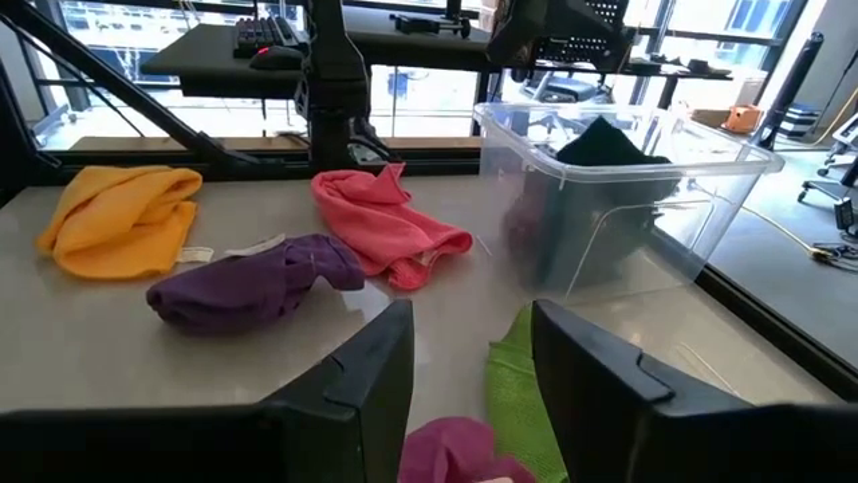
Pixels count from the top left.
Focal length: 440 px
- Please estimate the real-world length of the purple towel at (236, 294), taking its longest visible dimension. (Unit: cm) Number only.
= 15.0
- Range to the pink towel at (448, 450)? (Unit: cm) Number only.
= 22.2
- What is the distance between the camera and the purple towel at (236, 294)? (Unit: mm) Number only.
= 313
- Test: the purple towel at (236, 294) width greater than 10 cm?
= no
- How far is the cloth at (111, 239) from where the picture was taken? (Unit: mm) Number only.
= 396
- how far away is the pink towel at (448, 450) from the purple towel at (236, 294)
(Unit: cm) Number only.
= 18.7
